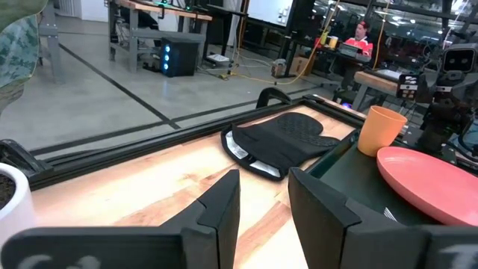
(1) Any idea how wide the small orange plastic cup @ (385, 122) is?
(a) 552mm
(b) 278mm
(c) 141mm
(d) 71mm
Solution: d
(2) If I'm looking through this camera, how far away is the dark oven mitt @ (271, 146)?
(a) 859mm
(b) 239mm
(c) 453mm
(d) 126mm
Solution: c
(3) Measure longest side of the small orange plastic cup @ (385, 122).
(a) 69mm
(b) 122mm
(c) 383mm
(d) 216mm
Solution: b
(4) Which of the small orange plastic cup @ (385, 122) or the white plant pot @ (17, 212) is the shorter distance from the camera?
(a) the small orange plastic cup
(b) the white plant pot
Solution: b
